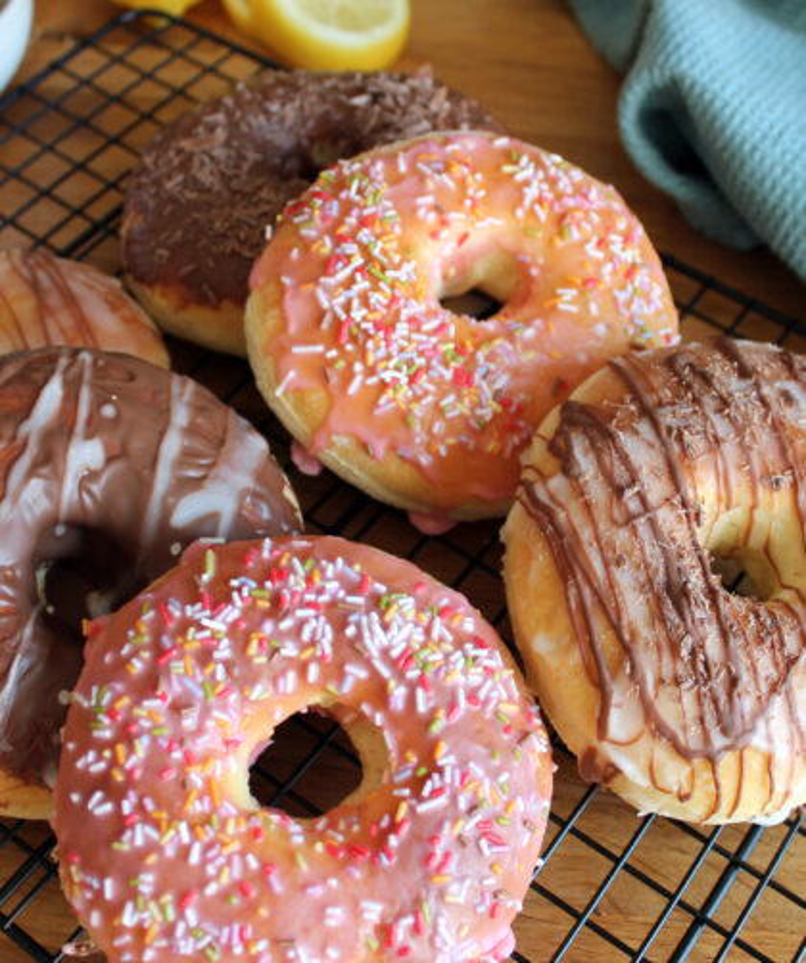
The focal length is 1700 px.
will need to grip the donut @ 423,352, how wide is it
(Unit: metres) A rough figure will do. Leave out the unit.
0.09

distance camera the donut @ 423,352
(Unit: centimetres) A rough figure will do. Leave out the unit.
36

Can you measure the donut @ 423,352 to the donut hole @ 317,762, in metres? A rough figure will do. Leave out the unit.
0.09

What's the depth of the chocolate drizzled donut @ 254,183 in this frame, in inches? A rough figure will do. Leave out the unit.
16

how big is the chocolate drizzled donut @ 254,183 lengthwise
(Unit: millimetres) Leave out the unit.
86

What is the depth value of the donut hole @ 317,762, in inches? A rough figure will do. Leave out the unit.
14

